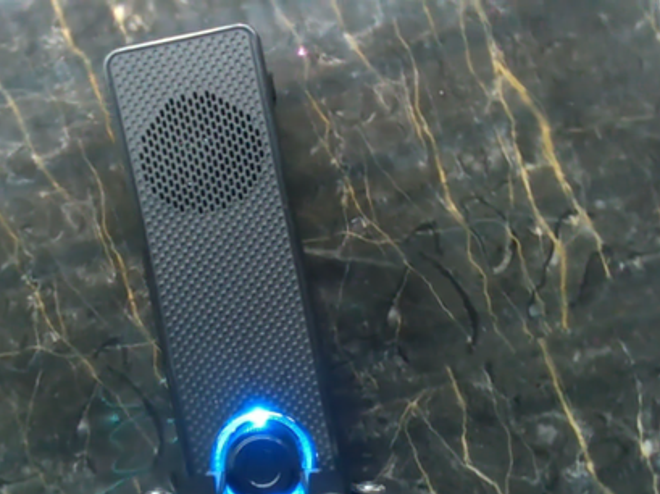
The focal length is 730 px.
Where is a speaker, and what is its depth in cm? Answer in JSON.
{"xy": [189, 81], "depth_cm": 23.0}
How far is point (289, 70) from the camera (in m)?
0.318
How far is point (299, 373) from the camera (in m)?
0.232
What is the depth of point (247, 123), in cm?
22.9
